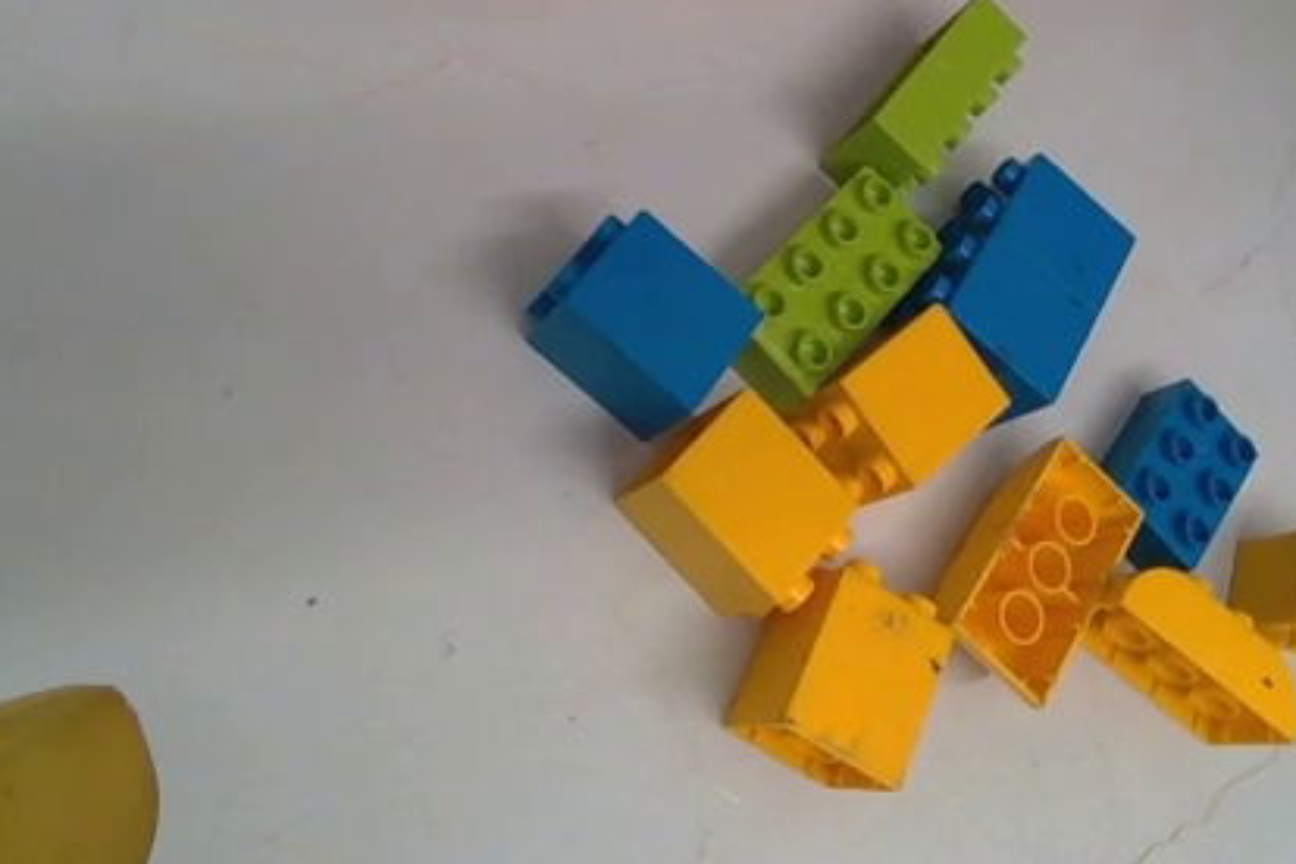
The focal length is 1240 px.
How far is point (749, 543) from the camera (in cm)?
26.8
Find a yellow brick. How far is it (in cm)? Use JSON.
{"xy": [840, 684], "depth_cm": 26.6}
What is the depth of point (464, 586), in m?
0.27
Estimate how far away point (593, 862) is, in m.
0.26
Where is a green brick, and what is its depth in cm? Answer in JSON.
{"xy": [921, 117], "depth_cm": 33.1}
